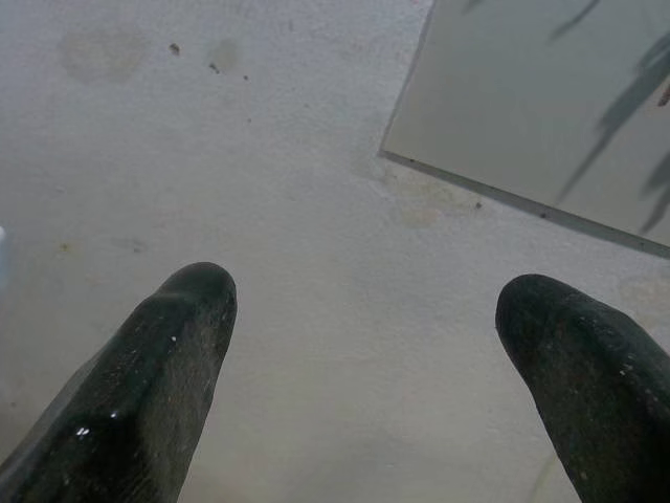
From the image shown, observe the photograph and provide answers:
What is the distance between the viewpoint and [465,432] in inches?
16.54

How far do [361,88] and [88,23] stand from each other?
0.22 metres

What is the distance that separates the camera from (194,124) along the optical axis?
34.5 cm

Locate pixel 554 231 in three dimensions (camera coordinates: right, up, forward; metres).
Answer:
(0.170, 0.015, 0.335)

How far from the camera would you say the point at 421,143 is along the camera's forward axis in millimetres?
325

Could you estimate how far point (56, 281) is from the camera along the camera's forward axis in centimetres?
42.1

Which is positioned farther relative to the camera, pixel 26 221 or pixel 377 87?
pixel 26 221

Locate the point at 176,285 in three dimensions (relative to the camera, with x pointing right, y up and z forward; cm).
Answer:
(-3.2, -0.7, 8.4)

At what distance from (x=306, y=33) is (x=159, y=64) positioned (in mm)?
119

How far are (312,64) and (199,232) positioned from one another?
17.3 centimetres

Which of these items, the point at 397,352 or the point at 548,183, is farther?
the point at 397,352

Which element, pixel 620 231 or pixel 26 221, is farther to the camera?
pixel 26 221

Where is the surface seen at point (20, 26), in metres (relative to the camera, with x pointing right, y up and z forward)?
(-0.250, 0.176, 0.335)

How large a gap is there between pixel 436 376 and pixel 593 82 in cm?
27.2

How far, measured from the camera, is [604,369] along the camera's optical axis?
67 millimetres

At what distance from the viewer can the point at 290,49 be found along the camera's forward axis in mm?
315

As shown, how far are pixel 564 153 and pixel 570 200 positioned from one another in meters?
0.04

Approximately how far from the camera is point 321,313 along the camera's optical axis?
1.293ft

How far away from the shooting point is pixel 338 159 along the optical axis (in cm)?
34.0

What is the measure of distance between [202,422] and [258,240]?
29.7 centimetres

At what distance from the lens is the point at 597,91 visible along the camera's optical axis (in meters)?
0.29
